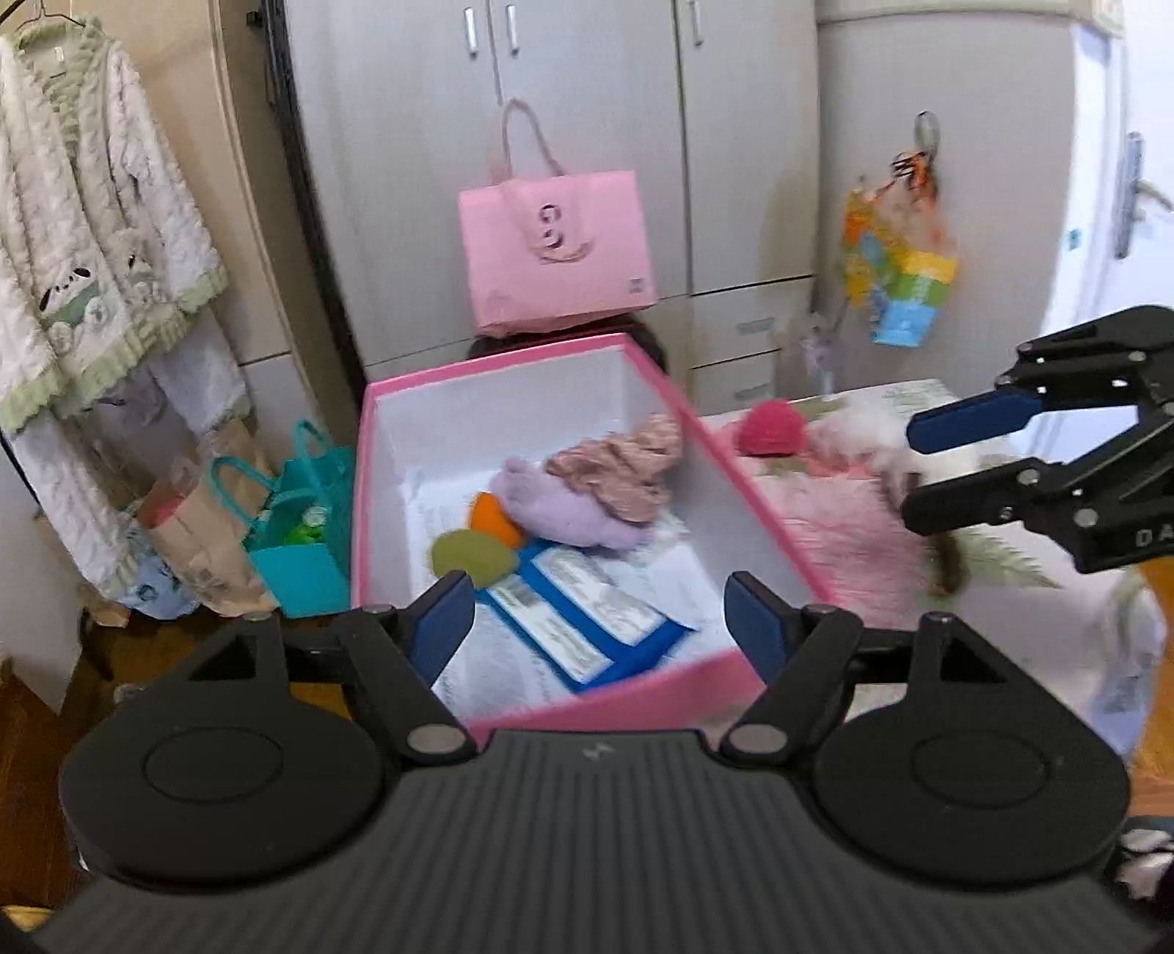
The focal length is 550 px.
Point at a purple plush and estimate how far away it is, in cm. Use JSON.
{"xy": [536, 498], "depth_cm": 33.5}
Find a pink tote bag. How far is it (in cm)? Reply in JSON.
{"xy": [556, 253], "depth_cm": 90.0}
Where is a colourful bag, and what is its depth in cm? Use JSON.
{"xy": [303, 568], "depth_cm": 86.0}
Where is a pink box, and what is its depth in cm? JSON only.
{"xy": [438, 432], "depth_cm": 43.0}
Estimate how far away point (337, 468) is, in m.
1.044
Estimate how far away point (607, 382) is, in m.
0.446
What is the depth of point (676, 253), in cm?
109.7
